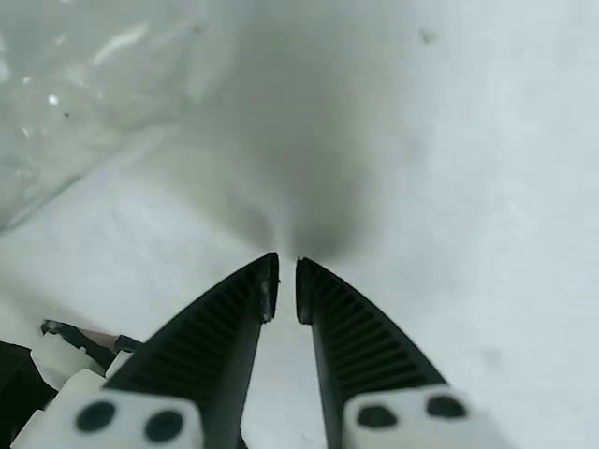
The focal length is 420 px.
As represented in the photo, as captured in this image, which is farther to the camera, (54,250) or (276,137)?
(54,250)

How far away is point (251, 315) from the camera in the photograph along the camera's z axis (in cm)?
10.9

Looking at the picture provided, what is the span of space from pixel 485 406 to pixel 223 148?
0.124 m

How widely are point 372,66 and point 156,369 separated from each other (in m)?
0.075

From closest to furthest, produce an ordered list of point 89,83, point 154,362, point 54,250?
point 154,362 < point 89,83 < point 54,250

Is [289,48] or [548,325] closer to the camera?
[289,48]

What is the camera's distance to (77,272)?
0.182 m

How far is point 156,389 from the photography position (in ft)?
0.264

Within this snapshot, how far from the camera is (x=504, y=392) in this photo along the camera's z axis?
0.457 feet

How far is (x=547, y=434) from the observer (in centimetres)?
14.7

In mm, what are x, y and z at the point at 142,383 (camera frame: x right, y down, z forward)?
(-32, 30, 81)

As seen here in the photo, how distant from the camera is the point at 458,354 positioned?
5.29 inches

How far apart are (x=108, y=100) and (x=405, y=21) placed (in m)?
0.080

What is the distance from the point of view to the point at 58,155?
13.6 cm

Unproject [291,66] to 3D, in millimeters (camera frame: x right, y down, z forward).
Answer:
(-3, -34, 90)

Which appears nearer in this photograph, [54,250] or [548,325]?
[548,325]

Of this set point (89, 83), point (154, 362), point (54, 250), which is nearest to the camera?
point (154, 362)

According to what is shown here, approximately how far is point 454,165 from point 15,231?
6.97 inches

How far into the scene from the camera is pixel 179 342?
3.63 inches

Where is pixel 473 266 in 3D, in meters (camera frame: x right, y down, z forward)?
(0.043, 0.011, 0.109)

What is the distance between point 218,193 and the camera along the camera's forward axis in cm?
12.3

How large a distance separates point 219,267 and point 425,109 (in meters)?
0.089

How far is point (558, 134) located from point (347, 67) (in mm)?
43
